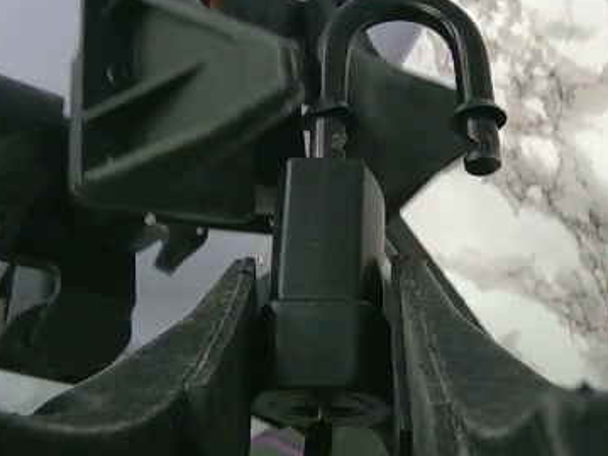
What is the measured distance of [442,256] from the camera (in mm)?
486

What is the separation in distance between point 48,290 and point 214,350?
0.768 ft

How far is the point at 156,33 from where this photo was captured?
19.8 centimetres

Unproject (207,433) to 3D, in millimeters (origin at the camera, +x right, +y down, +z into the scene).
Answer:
(-13, 27, 92)

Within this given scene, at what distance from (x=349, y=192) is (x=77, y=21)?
0.488 metres

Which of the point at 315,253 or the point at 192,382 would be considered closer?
the point at 192,382

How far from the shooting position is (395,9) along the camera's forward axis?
16.9cm

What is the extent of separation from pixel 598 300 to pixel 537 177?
9.8 cm

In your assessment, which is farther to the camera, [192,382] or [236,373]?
[236,373]

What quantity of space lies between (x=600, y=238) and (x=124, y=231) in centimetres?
25.9

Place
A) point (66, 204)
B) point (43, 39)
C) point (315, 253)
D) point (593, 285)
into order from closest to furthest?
1. point (315, 253)
2. point (66, 204)
3. point (593, 285)
4. point (43, 39)

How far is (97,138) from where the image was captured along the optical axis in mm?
195

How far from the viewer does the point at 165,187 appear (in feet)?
0.616

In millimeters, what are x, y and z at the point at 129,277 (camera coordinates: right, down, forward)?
(-81, 23, 323)

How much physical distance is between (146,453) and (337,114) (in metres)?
0.106

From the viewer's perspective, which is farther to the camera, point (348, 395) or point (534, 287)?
point (534, 287)

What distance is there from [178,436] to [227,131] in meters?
0.097

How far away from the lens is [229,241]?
28.52 inches

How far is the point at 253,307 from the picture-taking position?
0.129 metres

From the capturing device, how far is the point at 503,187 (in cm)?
44.9

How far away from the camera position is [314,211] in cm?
14.1

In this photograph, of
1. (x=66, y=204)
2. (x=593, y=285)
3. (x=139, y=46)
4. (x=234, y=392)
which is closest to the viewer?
(x=234, y=392)

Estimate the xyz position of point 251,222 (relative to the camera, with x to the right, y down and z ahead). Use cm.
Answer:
(-1.8, -0.2, 23.2)
